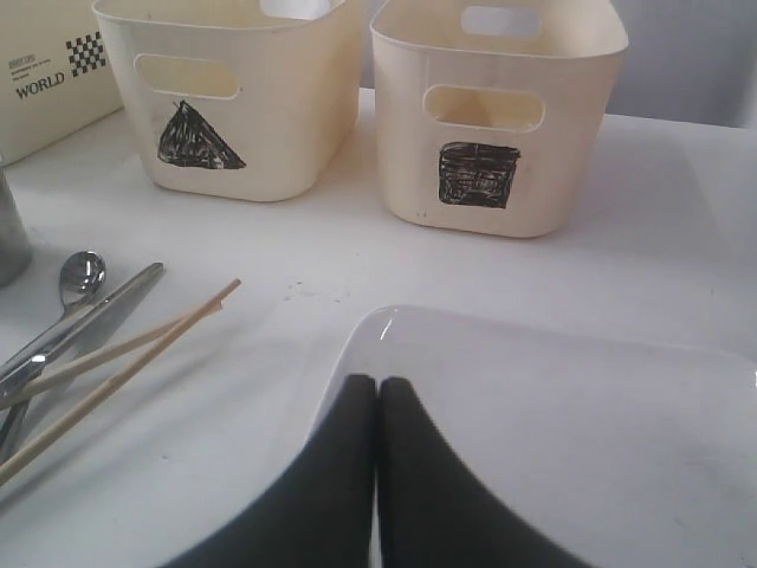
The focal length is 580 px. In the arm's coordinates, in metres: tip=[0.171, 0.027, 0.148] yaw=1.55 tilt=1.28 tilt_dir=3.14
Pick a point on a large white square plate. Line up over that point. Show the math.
Large white square plate: pixel (568, 427)
Spot straight below the gripper: below the picture
Error right in the picture ≈ 0.101 m
Error up in the picture ≈ 0.122 m
Picture right, in the arm's axes = (cos(yaw), sin(yaw)) = (cos(1.55), sin(1.55)) = (0.021, 1.000)
Picture up, in the arm's axes = (-sin(yaw), cos(yaw)) = (-1.000, 0.021)
Move = error right * picture right + error up * picture up = 0.101 * (0.021, 1.000) + 0.122 * (-1.000, 0.021) = (-0.120, 0.104) m
Goal = tip + move = (0.171, 0.027) + (-0.120, 0.104) = (0.051, 0.131) m
Distance to move = sqrt((-0.120)^2 + 0.104^2) = 0.159 m
Lined up before moving (within 0.02 m)? 0.159 >= 0.02, so no
